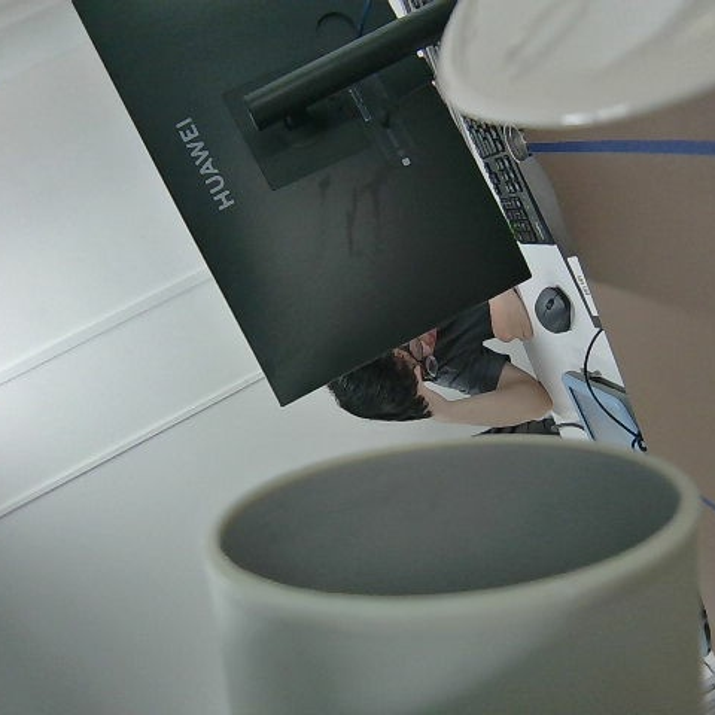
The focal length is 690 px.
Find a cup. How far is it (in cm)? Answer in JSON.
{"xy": [486, 574], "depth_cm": 15.3}
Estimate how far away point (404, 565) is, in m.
0.15
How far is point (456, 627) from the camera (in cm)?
8.6
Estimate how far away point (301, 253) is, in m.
0.74
